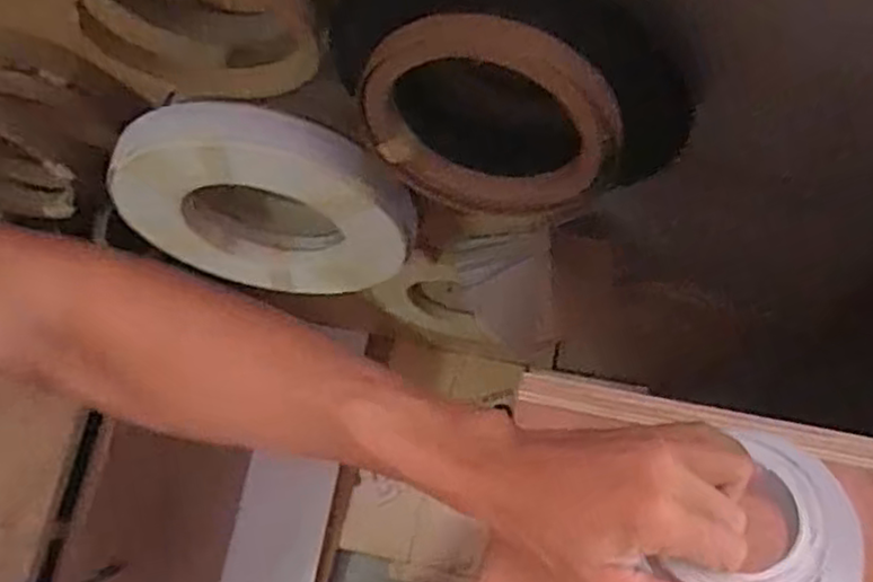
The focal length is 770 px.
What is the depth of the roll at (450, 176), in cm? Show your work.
Edge pixels: (360, 111), (620, 113)
Actual span ≈ 18.1 cm
Span in pixels = √((620 - 360)² + (113 - 111)²) = 260 px
Depth = focal length · actual span / span in pixels = 770 · 18.1 / 260 = 53.6 cm
